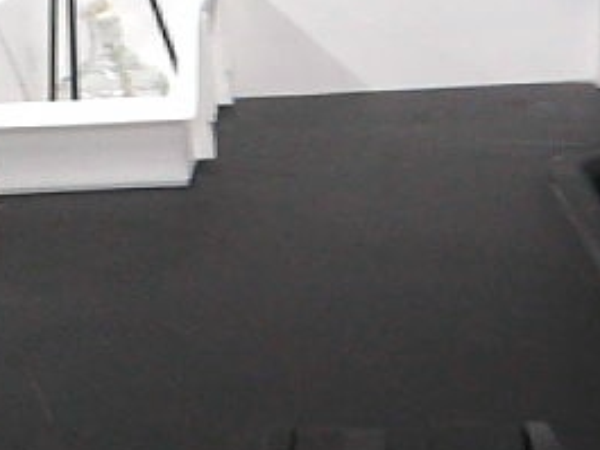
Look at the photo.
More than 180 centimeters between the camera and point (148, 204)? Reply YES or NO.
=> NO.
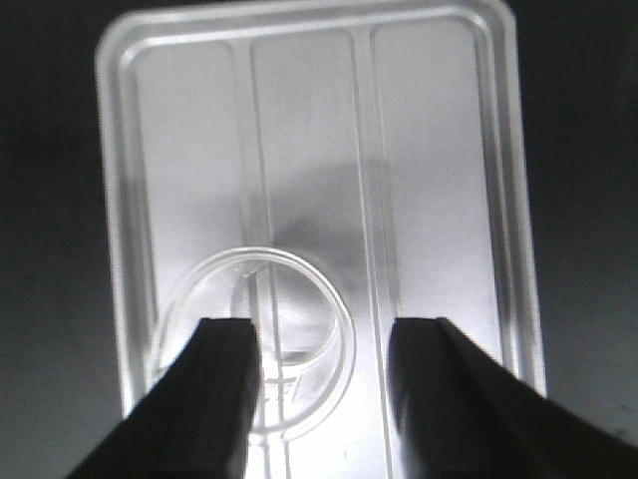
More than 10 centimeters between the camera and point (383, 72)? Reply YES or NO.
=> YES.
